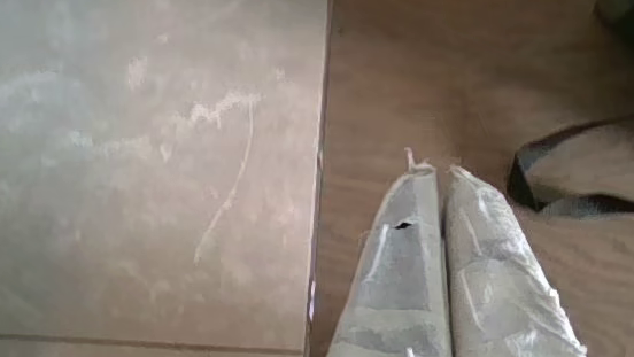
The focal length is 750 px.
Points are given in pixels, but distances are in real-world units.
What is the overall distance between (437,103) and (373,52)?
80mm

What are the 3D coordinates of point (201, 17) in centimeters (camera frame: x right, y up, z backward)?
(-10.8, 15.4, -74.1)

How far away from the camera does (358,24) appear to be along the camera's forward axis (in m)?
0.730

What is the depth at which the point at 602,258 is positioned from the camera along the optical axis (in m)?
0.651

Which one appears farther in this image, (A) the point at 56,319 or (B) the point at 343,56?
(B) the point at 343,56

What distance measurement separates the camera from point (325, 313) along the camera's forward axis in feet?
2.141

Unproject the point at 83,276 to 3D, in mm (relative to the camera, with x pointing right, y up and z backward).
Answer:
(-204, -88, -671)

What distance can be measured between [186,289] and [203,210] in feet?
0.241

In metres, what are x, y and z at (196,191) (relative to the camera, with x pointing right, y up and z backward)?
(-0.106, -0.013, -0.689)

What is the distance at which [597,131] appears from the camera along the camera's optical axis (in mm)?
684

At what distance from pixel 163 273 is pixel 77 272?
7.7 centimetres

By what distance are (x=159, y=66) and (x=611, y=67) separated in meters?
0.433

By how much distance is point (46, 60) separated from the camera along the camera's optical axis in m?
0.734

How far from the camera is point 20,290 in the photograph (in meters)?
0.670

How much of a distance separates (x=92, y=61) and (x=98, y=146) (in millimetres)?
86

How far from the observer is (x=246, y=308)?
0.655 meters

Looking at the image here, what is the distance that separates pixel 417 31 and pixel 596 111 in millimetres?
188

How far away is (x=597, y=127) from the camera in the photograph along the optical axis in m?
0.683

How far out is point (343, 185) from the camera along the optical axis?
686mm

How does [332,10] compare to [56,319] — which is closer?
[56,319]
